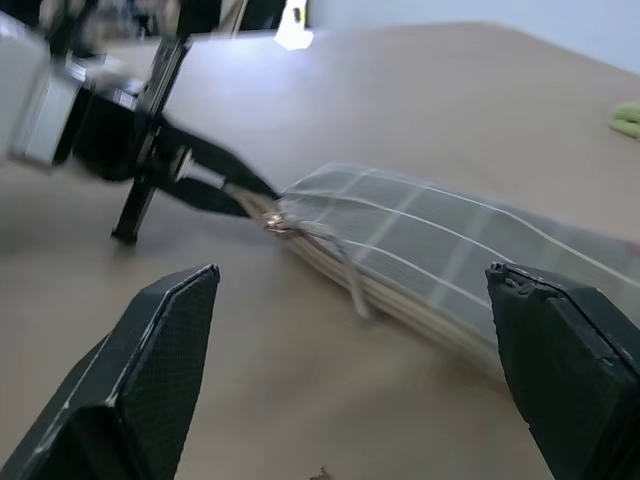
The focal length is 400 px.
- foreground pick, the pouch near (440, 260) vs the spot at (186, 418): The spot at (186, 418)
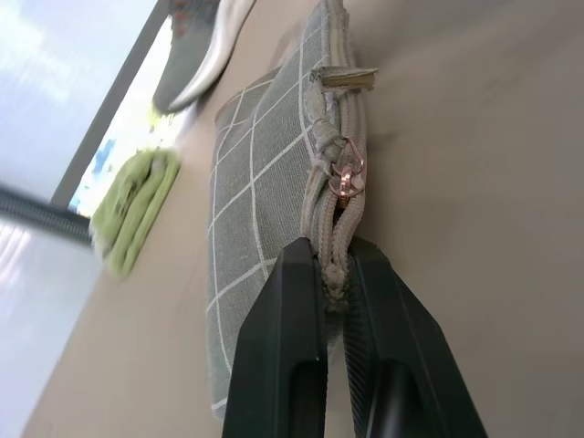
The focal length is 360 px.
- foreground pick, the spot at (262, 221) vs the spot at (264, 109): The spot at (262, 221)
